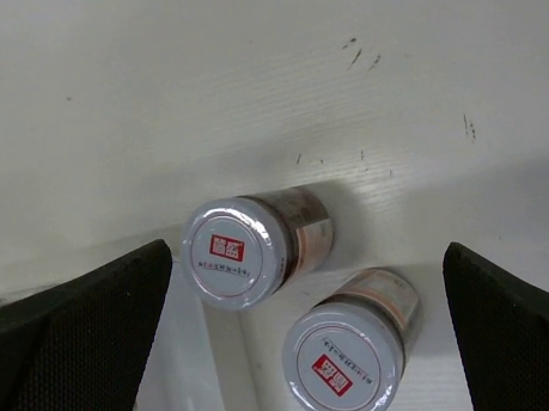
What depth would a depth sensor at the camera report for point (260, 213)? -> Point (260, 213) sits about 25.2cm away.
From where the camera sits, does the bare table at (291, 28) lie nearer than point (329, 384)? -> no
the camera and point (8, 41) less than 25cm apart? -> no
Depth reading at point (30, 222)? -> Its depth is about 45.6cm.
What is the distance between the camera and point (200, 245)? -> It's 26.3cm away.
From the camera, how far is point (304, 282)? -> 34.1cm or so.
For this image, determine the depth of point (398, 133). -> I'd estimate 30.2cm.
